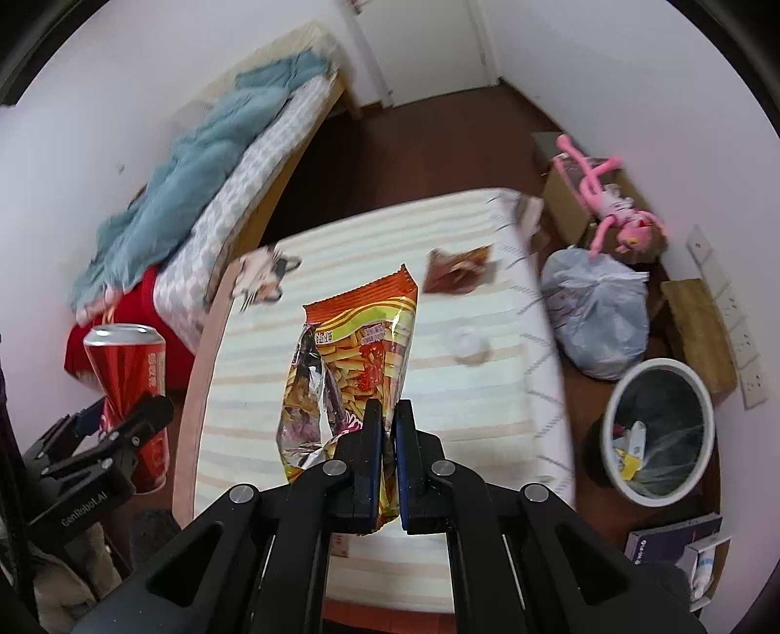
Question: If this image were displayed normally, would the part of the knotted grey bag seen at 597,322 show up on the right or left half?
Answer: right

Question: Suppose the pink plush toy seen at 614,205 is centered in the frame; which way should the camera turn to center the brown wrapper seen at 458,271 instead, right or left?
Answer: left

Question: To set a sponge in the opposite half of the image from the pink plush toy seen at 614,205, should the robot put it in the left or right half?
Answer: left

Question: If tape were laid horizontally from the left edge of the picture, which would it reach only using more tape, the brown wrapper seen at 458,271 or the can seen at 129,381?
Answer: the brown wrapper

